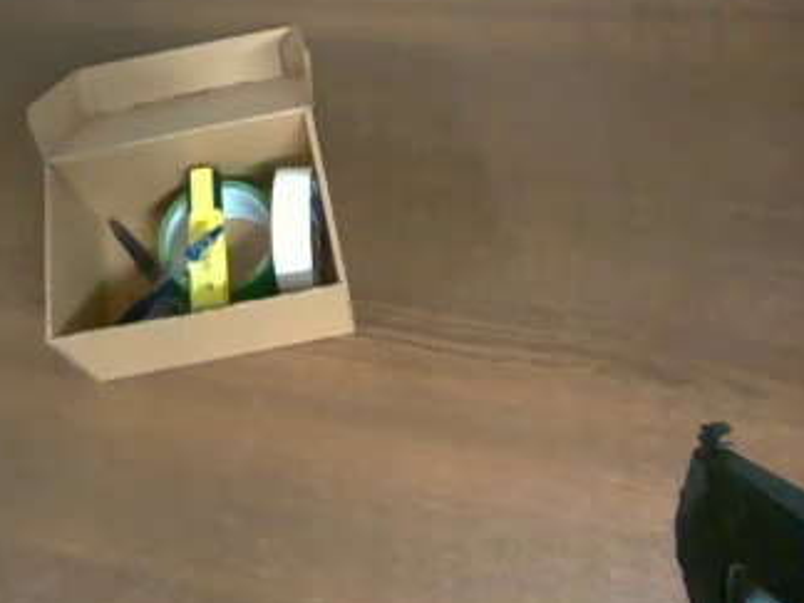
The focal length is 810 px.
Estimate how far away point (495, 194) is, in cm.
62.2
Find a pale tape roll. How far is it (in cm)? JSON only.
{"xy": [296, 189], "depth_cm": 54.7}
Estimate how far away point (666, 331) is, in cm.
55.5
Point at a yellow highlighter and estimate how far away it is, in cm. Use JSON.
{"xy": [207, 217], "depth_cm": 56.6}
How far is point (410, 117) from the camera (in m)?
0.665
